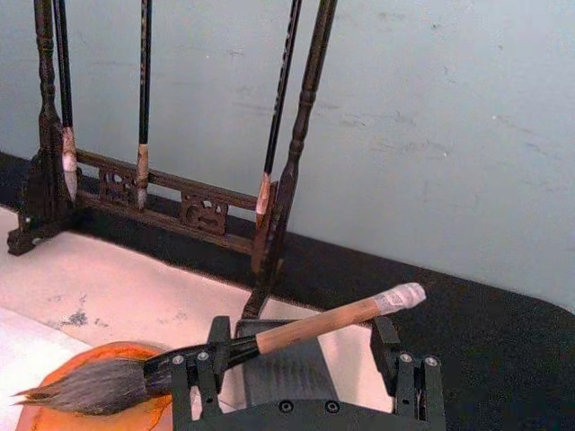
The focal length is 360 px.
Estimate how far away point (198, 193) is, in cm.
34.0
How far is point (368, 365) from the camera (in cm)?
30.8
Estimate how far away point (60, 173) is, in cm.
37.0
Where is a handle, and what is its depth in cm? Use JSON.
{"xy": [408, 295], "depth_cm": 23.0}
